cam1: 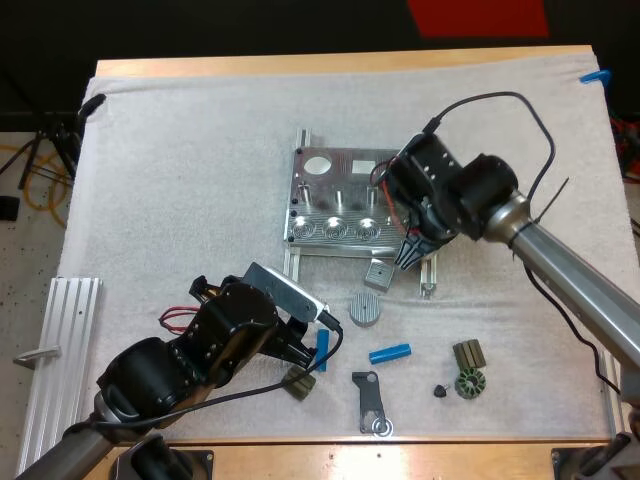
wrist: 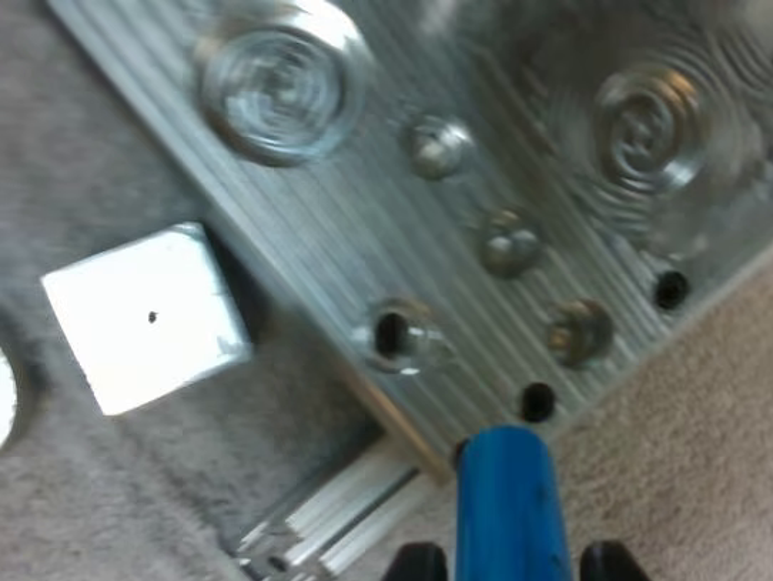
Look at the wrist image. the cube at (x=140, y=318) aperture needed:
4.2 centimeters
